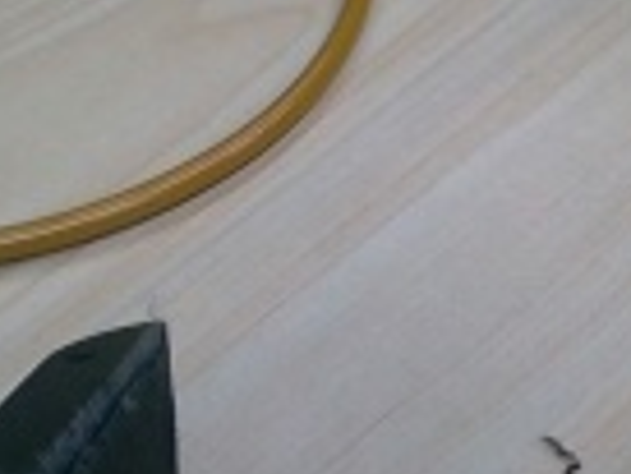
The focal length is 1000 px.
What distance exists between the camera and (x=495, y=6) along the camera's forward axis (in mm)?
207

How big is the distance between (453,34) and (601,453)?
0.308 ft

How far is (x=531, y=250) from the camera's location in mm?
167

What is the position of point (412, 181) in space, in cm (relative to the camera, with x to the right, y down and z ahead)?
(1.8, -1.0, 17.8)

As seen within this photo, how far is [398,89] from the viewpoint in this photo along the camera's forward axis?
0.192 m

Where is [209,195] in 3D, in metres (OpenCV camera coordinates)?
(-0.018, -0.007, 0.176)

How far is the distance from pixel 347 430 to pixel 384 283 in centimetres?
2.8

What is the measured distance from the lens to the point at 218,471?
0.471ft

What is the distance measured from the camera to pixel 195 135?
185 millimetres

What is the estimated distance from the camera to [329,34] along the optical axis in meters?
0.197

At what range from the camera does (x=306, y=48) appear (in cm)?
19.9

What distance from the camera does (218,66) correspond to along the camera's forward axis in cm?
19.6

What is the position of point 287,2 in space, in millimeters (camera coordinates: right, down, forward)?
(-5, -47, 208)

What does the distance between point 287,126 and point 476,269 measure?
0.146 ft

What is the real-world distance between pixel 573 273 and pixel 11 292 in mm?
91

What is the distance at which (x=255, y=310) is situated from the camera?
0.161 metres
